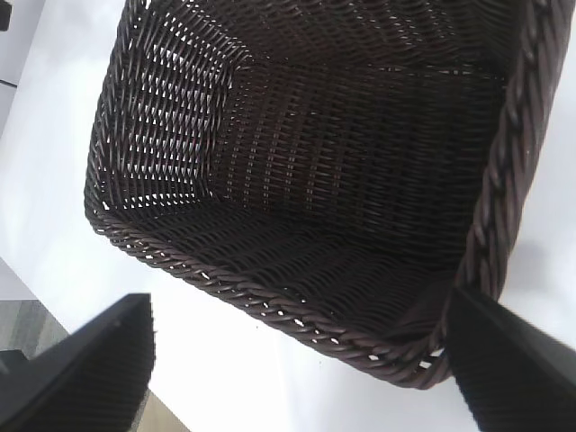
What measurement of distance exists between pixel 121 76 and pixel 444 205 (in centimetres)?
24.9

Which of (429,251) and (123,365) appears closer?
(123,365)

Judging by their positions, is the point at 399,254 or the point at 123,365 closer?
the point at 123,365

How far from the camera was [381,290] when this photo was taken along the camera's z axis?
9.08 inches

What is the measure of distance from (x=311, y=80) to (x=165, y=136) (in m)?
0.125

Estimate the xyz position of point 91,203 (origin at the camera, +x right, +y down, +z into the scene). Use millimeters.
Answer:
(-145, -2, 338)

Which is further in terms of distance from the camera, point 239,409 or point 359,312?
point 239,409

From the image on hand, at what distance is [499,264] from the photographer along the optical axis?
146 millimetres

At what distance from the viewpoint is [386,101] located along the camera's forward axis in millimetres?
310

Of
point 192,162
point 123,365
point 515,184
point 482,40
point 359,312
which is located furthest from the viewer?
point 192,162

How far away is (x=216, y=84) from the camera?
0.396 meters

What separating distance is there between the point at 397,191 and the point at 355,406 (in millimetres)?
138

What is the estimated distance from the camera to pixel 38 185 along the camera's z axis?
1.956ft

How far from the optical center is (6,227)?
2.062 ft

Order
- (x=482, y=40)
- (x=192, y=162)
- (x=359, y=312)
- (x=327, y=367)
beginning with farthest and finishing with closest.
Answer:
1. (x=192, y=162)
2. (x=327, y=367)
3. (x=482, y=40)
4. (x=359, y=312)

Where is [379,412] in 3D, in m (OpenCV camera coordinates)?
(0.053, 0.125, 0.280)

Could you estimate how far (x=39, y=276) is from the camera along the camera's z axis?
556mm

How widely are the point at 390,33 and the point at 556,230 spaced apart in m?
0.146

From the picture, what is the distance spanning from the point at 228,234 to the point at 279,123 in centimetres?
10.6

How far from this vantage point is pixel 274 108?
0.365 meters

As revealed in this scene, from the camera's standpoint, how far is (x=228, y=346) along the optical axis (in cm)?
36.1

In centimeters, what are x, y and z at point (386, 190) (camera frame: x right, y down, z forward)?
(6.2, -1.0, 29.9)

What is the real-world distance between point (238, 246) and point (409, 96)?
0.147 meters
